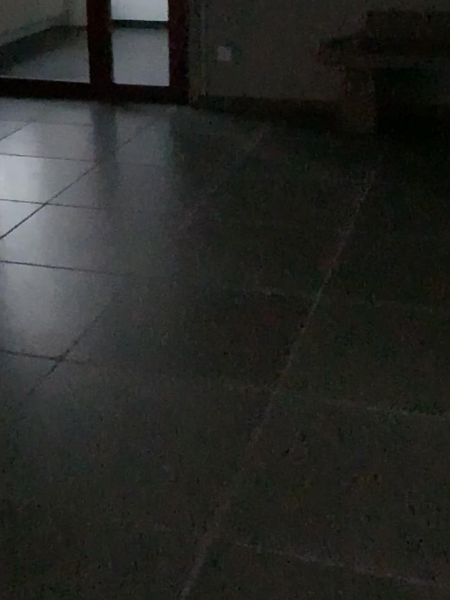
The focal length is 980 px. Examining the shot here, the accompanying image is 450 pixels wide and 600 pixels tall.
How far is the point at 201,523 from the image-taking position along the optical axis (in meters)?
2.36

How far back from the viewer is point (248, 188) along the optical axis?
15.0ft

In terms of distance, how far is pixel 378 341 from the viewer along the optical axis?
3189 mm

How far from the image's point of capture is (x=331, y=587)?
217cm

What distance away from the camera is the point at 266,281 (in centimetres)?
362

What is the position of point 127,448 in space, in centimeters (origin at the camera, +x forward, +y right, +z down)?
(263, -26, 39)

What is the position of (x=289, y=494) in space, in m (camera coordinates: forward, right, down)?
(2.46, 0.15, 0.47)

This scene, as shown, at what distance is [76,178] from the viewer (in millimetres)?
4704

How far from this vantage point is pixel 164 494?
2453 mm

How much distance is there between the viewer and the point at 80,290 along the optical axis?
355cm

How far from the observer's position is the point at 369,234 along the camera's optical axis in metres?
4.02
